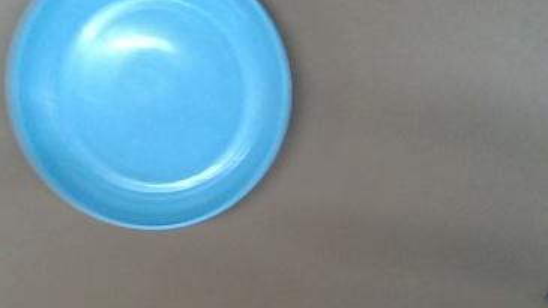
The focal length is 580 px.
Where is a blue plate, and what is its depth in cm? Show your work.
Pixel: (149, 77)
Edges: (10, 53), (287, 122)
Span in the image = sqrt((287 - 10)**2 + (122 - 53)**2) = 285 px
True span ~ 20.1 cm
Distance from the camera = focal length * true span / span in the image = 580 * 20.1 / 285 = 40.9 cm
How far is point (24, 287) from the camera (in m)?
0.475
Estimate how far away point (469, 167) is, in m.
0.442
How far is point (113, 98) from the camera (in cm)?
43.3
